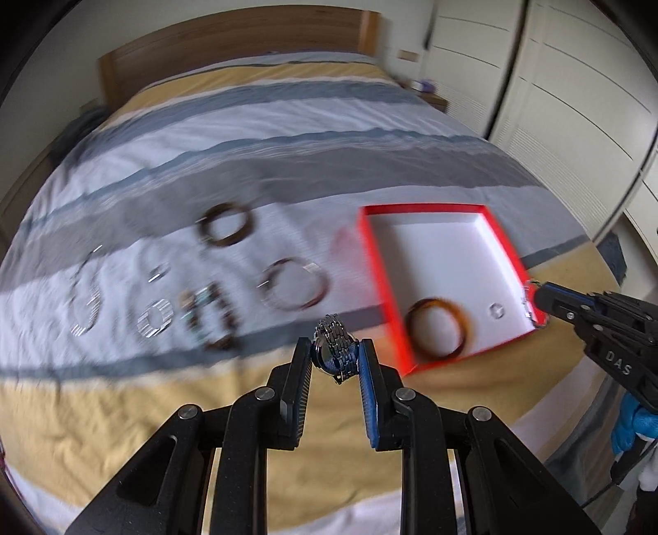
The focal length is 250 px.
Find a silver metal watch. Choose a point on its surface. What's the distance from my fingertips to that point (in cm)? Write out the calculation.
Where the fingertips would meet: at (334, 346), depth ≈ 13.1 cm
Silver metal watch: at (333, 344), depth ≈ 11.6 cm
Ahead = object depth − fingertip depth = 11.6 − 13.1 = -1.5 cm
Right of the fingertips ≈ -0.1 cm
Down from the fingertips ≈ -0.5 cm
Distance = √(ahead² + right² + down²) = √((-1.5)² + (-0.1)² + (-0.5)²) = 1.6 cm
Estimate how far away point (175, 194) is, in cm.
35.9
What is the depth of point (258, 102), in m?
0.665
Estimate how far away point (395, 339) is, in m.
0.238
